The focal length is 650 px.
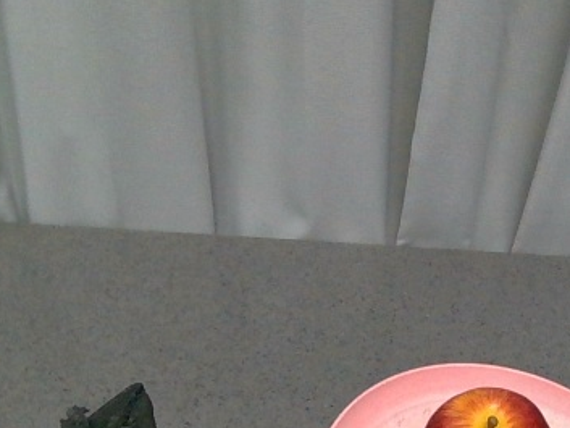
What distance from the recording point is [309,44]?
61.0 centimetres

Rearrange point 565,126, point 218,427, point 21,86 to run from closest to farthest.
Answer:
1. point 218,427
2. point 565,126
3. point 21,86

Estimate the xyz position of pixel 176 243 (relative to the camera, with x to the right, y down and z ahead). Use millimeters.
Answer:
(-115, 33, 711)

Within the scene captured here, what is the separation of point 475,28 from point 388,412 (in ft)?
1.130

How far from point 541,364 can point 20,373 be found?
0.430 m

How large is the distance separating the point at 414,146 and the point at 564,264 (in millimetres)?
215

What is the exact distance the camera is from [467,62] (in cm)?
58.7

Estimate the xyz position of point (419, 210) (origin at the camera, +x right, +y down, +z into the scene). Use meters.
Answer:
(0.141, -0.003, 0.669)

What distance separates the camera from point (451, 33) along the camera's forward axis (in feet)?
1.882

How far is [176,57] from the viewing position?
637 millimetres

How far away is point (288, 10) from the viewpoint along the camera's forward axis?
1.980ft

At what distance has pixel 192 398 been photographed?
494 millimetres

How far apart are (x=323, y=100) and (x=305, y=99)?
0.018 metres

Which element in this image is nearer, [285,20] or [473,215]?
[285,20]

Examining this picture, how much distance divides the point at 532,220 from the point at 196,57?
375mm

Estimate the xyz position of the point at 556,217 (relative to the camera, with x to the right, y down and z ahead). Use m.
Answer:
(0.286, 0.002, 0.656)

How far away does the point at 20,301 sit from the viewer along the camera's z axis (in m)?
0.619

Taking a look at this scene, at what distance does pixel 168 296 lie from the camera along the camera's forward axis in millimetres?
621

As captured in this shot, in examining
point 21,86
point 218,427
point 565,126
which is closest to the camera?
point 218,427

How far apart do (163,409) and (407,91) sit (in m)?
0.368

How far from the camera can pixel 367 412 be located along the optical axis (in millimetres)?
441

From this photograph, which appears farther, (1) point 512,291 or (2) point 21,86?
(2) point 21,86
